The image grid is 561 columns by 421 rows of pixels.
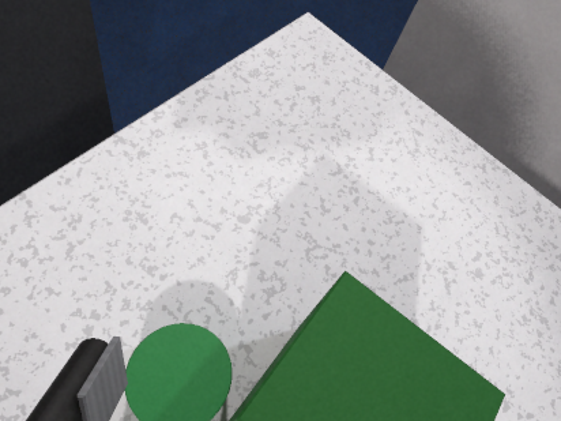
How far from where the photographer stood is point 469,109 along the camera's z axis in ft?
2.188

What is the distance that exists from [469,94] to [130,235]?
0.549m

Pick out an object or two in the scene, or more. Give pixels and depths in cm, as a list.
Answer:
- box [364,390]: 15.9 cm
- cylinder [179,379]: 20.8 cm

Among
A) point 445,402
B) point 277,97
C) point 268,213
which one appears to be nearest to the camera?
point 445,402

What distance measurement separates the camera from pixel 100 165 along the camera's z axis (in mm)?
274

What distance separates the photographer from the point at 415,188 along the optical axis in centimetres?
30.7

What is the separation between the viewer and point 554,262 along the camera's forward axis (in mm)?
301

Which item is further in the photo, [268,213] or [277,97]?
[277,97]

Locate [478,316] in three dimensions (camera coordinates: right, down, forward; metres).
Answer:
(0.114, 0.061, 0.273)

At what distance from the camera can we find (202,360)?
21.3 cm

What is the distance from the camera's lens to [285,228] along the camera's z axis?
27.7 centimetres

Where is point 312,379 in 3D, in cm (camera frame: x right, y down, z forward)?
(1.0, 5.5, 15.8)

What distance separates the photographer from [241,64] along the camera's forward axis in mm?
329

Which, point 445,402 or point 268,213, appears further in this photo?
point 268,213

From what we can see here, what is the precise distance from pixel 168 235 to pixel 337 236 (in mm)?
95

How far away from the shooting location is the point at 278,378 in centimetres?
15.6

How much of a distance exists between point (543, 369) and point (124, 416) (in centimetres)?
22.1

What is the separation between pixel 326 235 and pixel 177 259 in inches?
3.32
